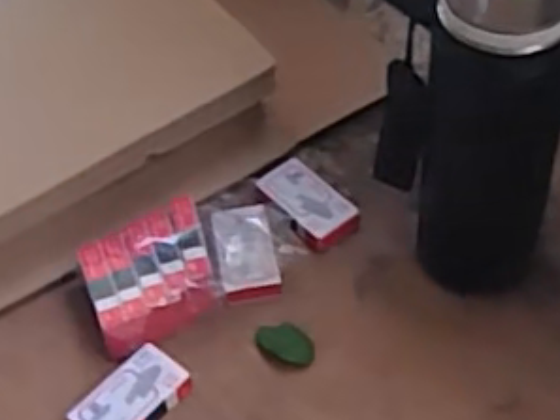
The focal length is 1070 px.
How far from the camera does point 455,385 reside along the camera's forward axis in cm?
64.5

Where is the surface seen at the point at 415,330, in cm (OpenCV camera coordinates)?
(8.5, 7.5, 67.2)

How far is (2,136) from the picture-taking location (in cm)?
69.7

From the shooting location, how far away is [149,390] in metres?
0.640

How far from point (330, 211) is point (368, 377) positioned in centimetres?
12.2

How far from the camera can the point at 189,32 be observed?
28.42 inches

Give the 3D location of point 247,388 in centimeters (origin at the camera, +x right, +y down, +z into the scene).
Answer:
(-1.9, 10.8, 65.0)

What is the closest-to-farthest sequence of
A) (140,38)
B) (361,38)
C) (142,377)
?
(142,377)
(140,38)
(361,38)

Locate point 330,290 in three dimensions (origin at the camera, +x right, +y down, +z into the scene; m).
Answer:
(0.033, 0.052, 0.695)

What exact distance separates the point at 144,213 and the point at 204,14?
147 mm

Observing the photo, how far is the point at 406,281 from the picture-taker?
0.697m

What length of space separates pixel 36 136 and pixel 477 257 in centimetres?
30.7

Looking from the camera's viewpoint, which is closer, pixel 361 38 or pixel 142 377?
pixel 142 377

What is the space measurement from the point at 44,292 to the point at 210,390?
134 millimetres

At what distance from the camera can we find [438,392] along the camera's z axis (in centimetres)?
64.3

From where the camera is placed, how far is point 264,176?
0.742 meters

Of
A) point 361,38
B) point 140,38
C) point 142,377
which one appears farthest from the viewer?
point 361,38

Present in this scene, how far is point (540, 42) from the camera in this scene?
0.537 metres

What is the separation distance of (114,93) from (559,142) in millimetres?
307

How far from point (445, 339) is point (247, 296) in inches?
5.01

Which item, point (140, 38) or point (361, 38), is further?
point (361, 38)

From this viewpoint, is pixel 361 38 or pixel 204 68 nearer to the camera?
pixel 204 68

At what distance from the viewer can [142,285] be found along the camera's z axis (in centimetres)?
66.1
